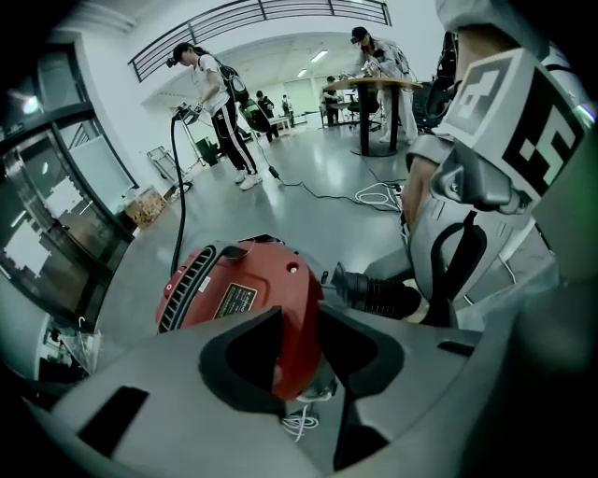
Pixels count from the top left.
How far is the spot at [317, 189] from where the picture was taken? About 109.1 centimetres
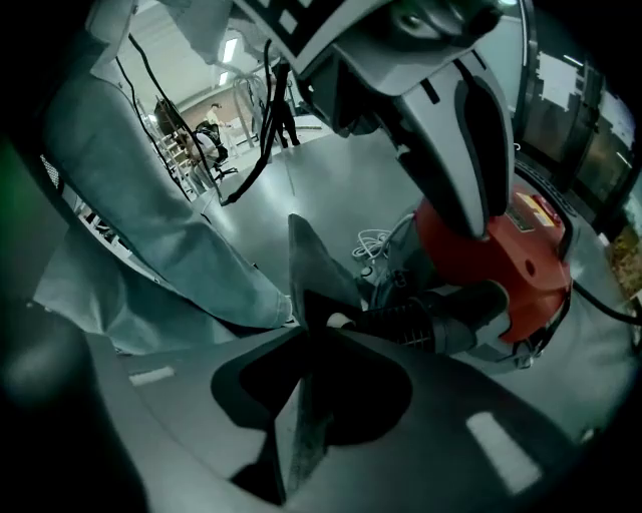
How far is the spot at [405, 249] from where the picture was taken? About 21.2 centimetres
